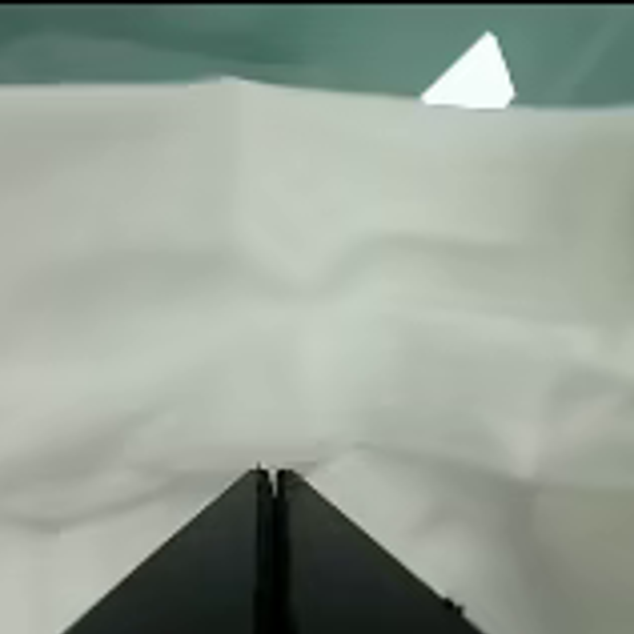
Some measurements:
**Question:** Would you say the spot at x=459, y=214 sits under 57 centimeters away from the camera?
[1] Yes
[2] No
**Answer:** [1]

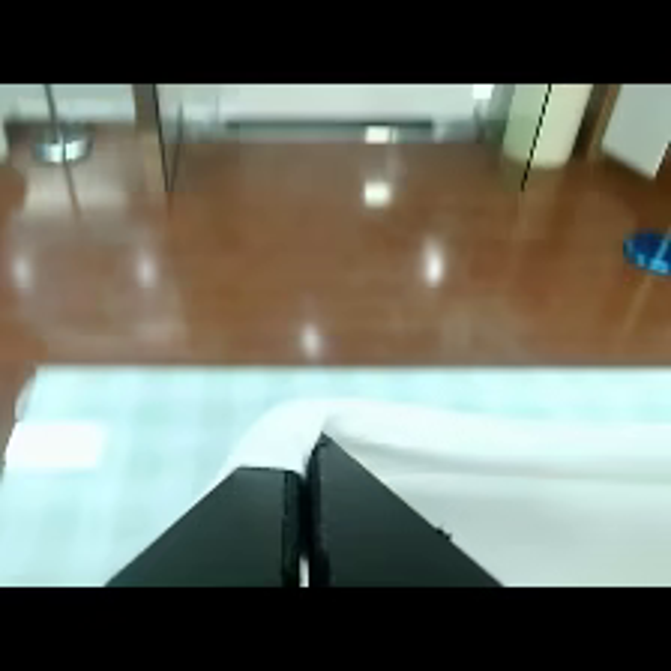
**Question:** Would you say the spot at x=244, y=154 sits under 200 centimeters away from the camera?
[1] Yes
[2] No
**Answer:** [1]

